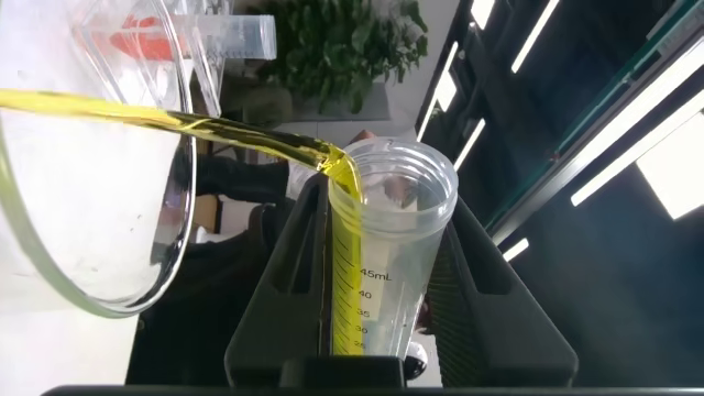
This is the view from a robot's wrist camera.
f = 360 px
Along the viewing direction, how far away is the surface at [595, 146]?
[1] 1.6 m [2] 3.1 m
2
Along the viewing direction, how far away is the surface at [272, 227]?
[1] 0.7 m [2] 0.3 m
1
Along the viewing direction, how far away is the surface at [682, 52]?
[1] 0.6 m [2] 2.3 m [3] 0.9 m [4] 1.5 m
2
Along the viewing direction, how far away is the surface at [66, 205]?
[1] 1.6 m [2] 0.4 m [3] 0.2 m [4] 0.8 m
3
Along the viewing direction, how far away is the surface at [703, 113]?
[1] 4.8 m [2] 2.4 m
2
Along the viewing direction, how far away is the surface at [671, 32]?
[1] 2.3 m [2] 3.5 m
1
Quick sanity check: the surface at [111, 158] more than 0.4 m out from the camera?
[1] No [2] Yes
1
